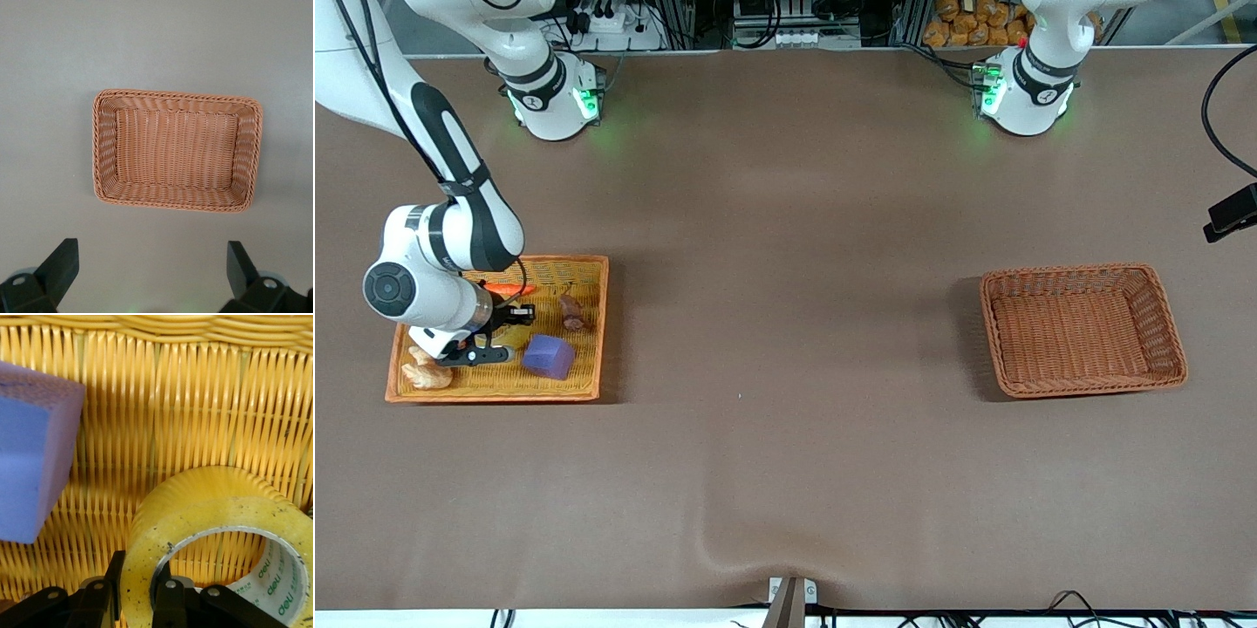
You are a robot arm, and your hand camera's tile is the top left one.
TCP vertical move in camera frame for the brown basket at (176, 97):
Up
